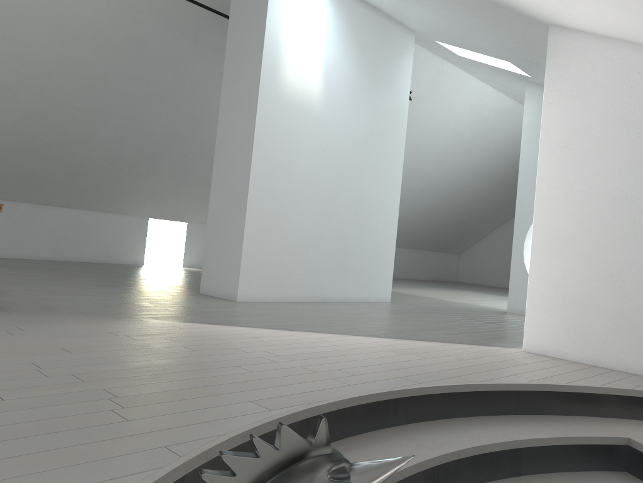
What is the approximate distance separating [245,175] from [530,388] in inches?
148

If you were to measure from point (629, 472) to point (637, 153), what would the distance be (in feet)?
7.12

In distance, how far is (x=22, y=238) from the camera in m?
9.05

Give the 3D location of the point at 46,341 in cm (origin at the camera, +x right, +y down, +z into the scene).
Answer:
(-146, 62, 297)

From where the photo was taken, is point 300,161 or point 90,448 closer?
point 90,448

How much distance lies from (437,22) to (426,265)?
38.1ft

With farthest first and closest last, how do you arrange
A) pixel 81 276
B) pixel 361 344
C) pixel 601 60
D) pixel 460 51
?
pixel 460 51
pixel 81 276
pixel 601 60
pixel 361 344

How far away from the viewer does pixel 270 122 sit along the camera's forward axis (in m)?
6.08

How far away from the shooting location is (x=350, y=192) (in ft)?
23.2

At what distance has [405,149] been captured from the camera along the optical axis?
38.9 ft

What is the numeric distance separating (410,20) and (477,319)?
3818 millimetres

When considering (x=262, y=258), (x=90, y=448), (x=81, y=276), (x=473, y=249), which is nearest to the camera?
(x=90, y=448)

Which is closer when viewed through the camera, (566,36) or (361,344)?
(361,344)

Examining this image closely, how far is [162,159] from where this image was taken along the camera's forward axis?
9.35m

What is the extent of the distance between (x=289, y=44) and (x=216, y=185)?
1.78 m

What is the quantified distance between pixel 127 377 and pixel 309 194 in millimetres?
4304

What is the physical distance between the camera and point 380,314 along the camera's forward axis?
5.96m

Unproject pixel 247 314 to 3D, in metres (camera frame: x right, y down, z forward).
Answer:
(-0.65, 0.79, 4.93)

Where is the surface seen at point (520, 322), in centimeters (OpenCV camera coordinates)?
(236, 116, 660)

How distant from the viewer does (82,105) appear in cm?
779

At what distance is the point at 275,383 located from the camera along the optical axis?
2564 millimetres

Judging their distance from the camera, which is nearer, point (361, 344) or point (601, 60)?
point (361, 344)

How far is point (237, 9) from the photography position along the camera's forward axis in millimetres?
6378
